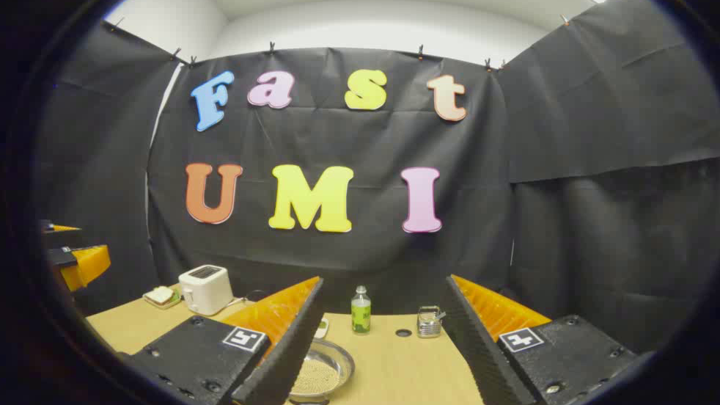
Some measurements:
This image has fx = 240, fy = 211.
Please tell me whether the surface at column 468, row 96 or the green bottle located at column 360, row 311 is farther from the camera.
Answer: The surface at column 468, row 96, by depth.
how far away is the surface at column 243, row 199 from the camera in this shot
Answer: Around 96.5 cm.
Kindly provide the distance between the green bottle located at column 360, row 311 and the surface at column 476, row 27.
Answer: I get 256.3 cm.
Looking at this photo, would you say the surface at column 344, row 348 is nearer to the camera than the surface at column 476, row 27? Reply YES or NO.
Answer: YES
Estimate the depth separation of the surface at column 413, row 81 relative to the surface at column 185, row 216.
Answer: 15.7 cm behind.
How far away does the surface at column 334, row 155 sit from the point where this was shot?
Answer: Roughly 101.1 cm.
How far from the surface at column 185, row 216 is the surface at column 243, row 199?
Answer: I'd say 31.8 cm.
